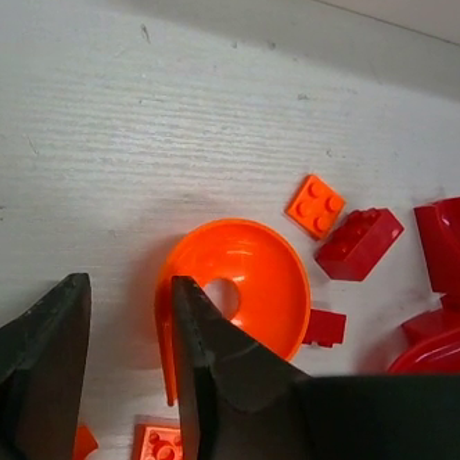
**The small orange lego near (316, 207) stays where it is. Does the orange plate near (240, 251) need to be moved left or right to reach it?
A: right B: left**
A

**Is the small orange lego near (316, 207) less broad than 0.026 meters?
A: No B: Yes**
B

